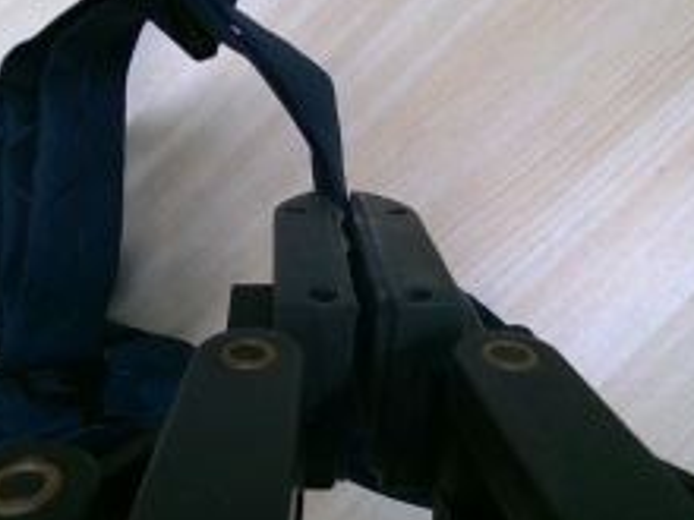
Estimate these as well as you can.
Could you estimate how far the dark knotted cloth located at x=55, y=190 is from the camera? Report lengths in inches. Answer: 4.7
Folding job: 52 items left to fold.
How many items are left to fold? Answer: There are 52 items left to fold.
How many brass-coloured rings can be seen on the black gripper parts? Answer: Three rings
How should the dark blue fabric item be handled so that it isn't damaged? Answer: Hold it gently and avoid tugging hard or snagging the fabric.
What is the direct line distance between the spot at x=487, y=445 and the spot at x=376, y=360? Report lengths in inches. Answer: 0.8
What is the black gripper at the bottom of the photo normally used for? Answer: It is used for grasping and holding objects.
